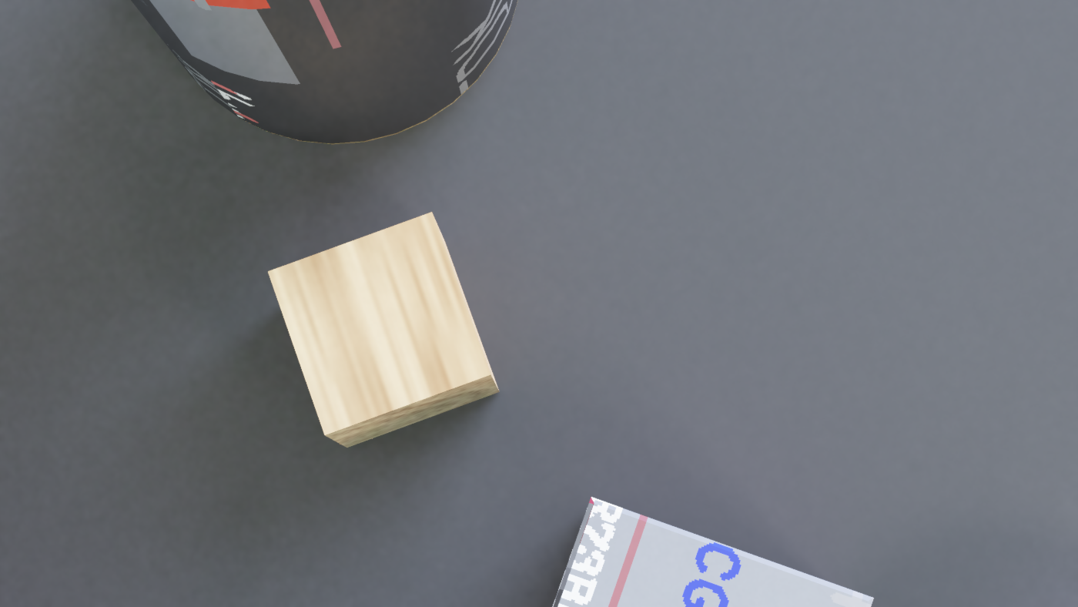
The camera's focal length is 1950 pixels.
the cube at 383,331 → point 296,60 length	4.9 centimetres
point 1045,270 distance from lens	34.2 centimetres
point 1045,270 / point 677,85 distance	7.2 centimetres
point 801,129 ↔ point 22,474 distance	15.0 centimetres
the cube at 383,331 camera depth	31.5 centimetres
point 677,85 depth value	34.9 centimetres
farther from camera (point 296,60 vs point 22,474)	point 22,474
viewer distance to point 408,245	31.7 centimetres
